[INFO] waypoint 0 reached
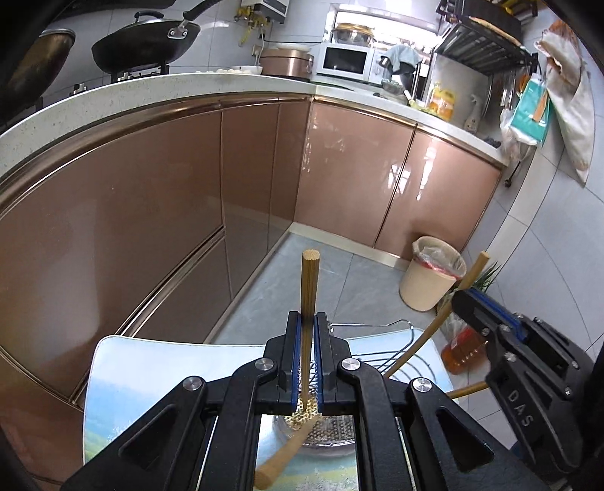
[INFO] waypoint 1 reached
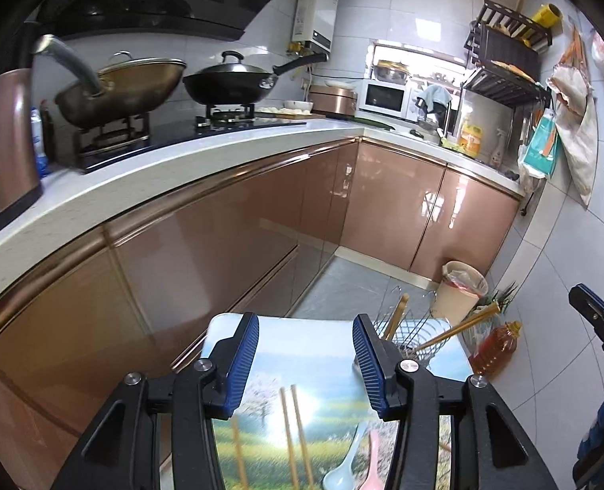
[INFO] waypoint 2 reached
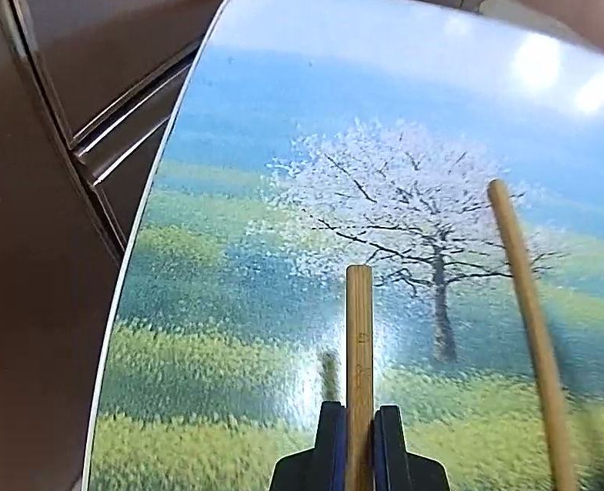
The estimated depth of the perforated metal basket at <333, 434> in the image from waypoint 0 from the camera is 22.3 centimetres.
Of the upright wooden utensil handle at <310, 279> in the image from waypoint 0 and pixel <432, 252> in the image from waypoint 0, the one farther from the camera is pixel <432, 252> in the image from waypoint 0.
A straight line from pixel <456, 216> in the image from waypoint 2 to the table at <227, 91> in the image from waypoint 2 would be 12.9 centimetres long.
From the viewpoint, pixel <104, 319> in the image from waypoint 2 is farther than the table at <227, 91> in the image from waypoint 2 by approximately 14.5 centimetres.
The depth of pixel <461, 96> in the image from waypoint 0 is 89.3 centimetres.
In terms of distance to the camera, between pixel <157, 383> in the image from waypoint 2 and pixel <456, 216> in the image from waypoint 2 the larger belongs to pixel <456, 216> in the image from waypoint 2.
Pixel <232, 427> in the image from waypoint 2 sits 15.0 centimetres from the camera.
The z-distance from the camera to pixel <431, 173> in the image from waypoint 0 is 84.5 centimetres.
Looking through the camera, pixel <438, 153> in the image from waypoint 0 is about 78.1 centimetres away.
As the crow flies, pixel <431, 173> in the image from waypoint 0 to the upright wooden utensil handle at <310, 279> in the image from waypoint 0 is 97.7 centimetres.
